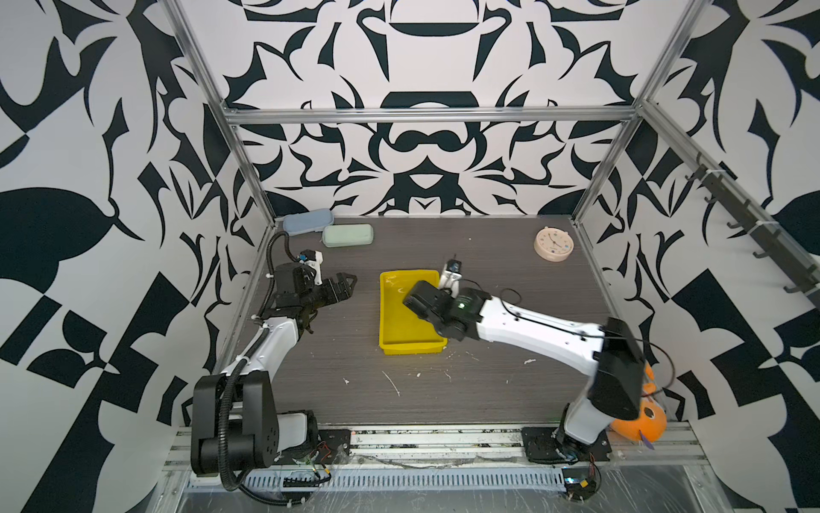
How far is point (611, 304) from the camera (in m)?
1.052
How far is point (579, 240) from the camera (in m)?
1.209
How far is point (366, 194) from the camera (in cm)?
120.2
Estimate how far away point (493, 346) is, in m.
0.921
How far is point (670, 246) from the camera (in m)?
0.837
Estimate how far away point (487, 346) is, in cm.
91.7
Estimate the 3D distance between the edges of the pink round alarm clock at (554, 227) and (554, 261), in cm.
13.4
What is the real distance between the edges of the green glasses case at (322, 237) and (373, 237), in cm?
18.2
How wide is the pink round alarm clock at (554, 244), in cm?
14.0
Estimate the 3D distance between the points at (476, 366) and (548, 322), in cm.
43.9
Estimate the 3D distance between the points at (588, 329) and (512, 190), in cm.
80.8
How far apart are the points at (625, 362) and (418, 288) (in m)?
0.347
